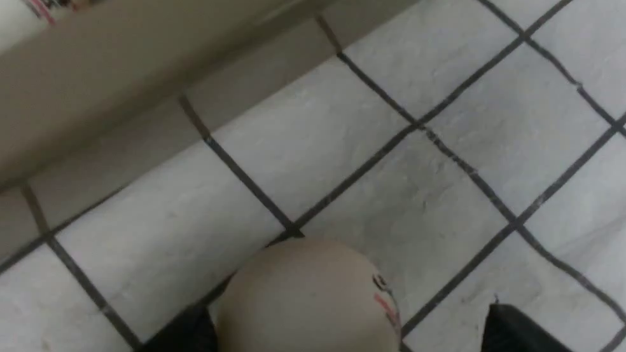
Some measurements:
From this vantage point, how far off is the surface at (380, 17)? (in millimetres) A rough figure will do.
173
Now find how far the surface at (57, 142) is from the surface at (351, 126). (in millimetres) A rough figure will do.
109
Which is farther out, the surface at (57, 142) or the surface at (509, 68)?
surface at (509, 68)
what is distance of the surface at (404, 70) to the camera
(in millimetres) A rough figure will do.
178
